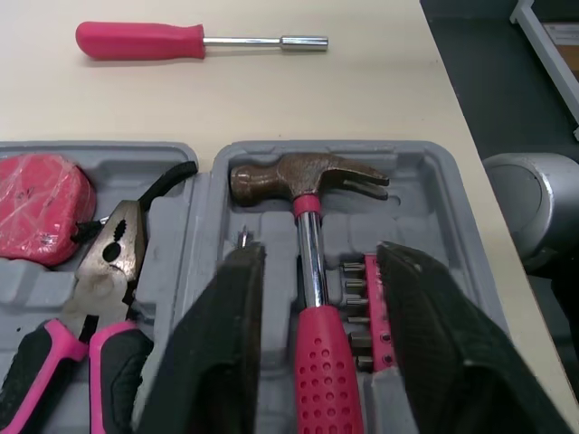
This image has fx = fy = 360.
[request] Would the pink-handled hammer located at (308, 180) be more than 10 centimeters from the camera in this shot?
[reply] Yes.
[request] How far does the camera sit from pixel (425, 284)?
[reply] About 7.2 centimeters.
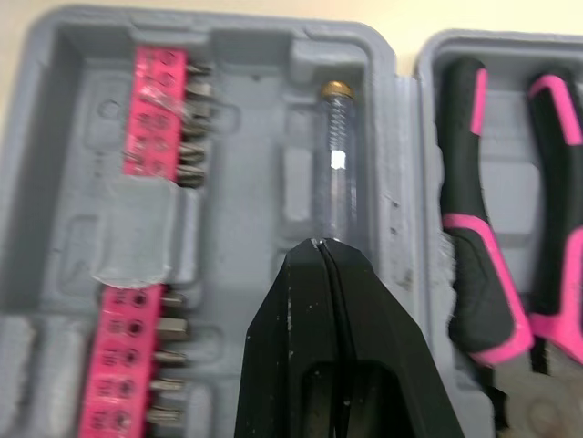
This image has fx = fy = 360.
[request] Would pixel (219, 147) be more than 6 centimeters from the camera in this shot?
[reply] Yes.
[request] How far does the camera sit from pixel (570, 52)?
[reply] About 12.0 centimeters.
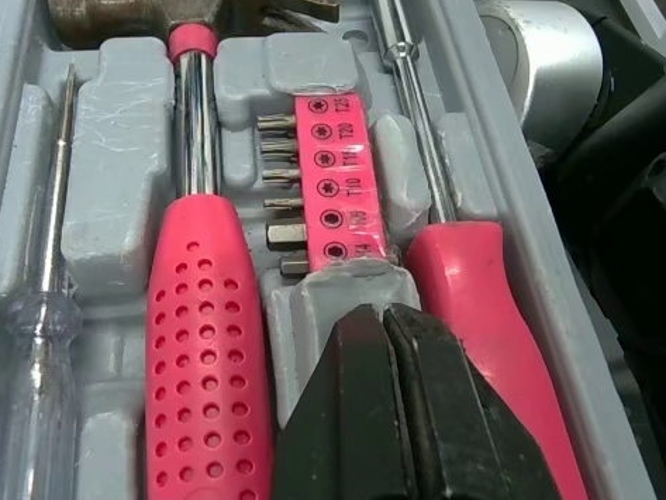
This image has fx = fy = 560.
[request] Would the hammer located at (199, 350) be more than 20 centimeters from the camera in this shot?
[reply] No.
[request] How far does the camera sit from the pink bit strip located at (328, 182)?
[reply] About 11.8 centimeters.
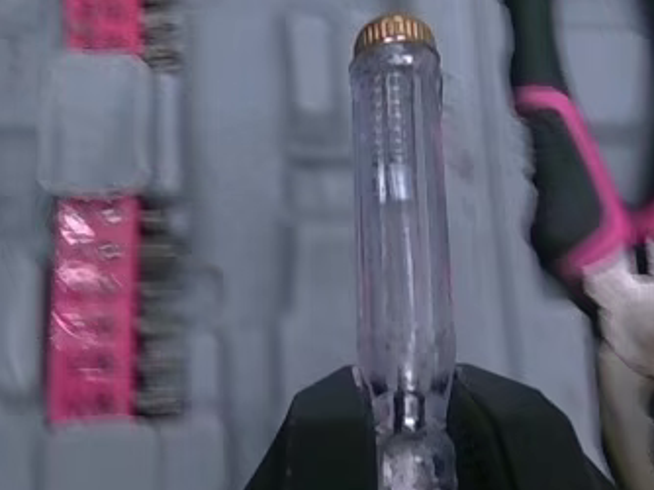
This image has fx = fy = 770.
[request] Would pixel (496, 57) be more than 30 centimeters from the camera in this shot?
[reply] No.
[request] How far does the camera sit from pixel (271, 396)?
[reply] About 15.2 centimeters.
